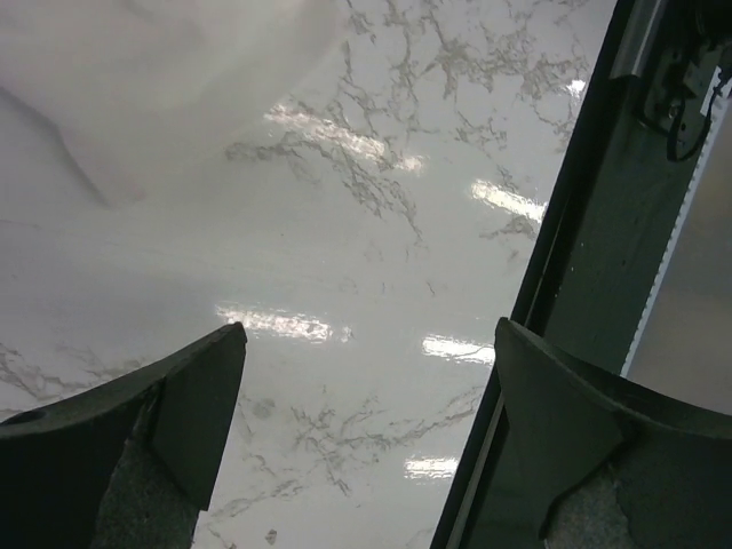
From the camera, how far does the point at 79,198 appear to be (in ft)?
0.649

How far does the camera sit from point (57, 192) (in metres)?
0.194

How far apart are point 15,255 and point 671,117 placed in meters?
0.438

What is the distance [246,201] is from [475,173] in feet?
0.484

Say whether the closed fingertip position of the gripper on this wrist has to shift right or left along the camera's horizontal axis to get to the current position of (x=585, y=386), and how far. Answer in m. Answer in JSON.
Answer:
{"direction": "right", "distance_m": 0.044}

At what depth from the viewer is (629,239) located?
37.1cm

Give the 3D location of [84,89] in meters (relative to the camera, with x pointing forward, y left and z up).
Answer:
(0.189, 0.123, 0.080)

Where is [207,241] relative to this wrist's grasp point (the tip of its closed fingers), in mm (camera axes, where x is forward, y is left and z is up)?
(77, 82, 36)

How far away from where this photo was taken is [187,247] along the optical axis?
0.223m

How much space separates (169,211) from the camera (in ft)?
0.707

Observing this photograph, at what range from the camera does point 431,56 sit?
0.258 metres

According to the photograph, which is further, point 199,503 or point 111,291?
point 111,291

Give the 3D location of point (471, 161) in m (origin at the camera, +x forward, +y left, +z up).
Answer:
(0.288, -0.064, 0.074)

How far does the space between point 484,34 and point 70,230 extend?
0.250m

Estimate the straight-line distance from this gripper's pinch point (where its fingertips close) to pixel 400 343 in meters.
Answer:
0.150

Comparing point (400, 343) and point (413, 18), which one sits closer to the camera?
point (413, 18)

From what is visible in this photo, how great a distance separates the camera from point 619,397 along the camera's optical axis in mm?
83

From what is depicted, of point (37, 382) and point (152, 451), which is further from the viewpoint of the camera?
point (37, 382)

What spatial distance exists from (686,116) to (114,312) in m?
0.428

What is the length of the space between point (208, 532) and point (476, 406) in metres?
0.201

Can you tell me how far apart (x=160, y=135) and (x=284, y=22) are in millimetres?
82

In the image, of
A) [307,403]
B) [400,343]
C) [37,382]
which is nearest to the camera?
[37,382]

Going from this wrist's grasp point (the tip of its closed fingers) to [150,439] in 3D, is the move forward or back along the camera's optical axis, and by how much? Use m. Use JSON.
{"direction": "back", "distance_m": 0.063}

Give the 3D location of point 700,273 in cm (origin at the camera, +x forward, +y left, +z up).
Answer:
(44.5, -32.9, 0.3)

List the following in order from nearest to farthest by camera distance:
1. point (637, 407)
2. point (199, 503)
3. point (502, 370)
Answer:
point (637, 407), point (199, 503), point (502, 370)

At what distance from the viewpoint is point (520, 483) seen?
15.19 inches

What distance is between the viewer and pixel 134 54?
0.638 feet
